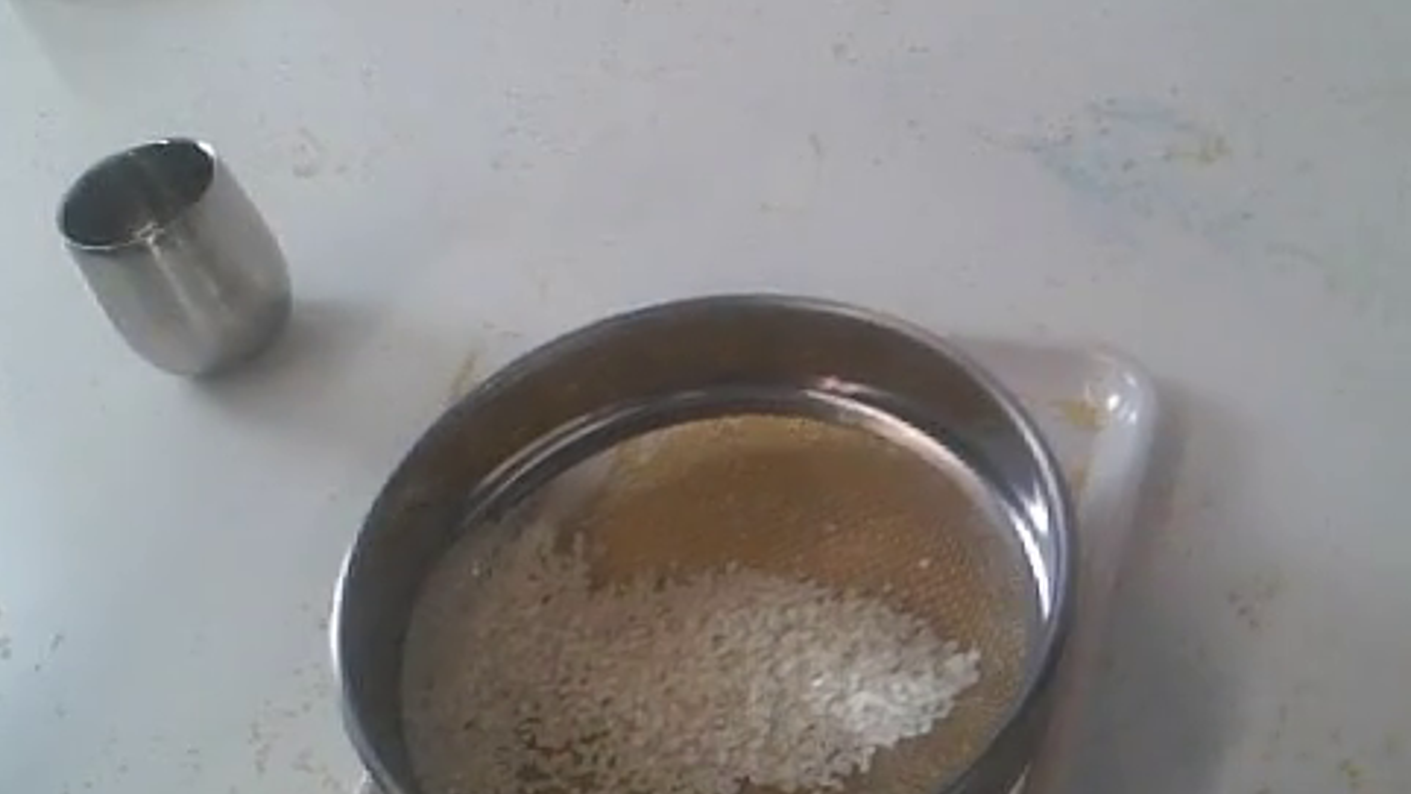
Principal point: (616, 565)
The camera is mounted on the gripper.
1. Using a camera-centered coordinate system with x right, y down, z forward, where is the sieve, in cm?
(5.1, -4.2, 46.7)
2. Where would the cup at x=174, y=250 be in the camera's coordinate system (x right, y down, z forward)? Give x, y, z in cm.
(-15.9, -11.3, 52.1)
